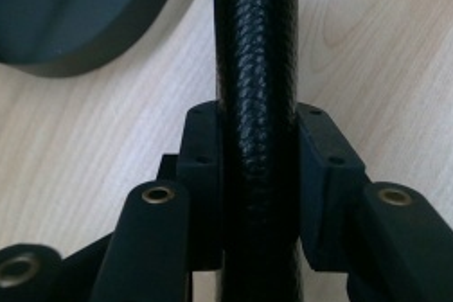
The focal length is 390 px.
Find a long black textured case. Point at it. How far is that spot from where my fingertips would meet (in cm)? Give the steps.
Where the fingertips would meet: pixel (249, 137), depth ≈ 11.4 cm
Long black textured case: pixel (254, 58), depth ≈ 8.9 cm
Ahead = object depth − fingertip depth = 8.9 − 11.4 = -2.5 cm
Right of the fingertips ≈ -0.1 cm
Down from the fingertips ≈ -2.0 cm
Total distance = √(ahead² + right² + down²) = √((-2.5)² + (-0.1)² + (-2.0)²) = 3.2 cm
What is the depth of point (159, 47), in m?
0.223
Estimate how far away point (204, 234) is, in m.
0.079
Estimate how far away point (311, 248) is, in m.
0.081
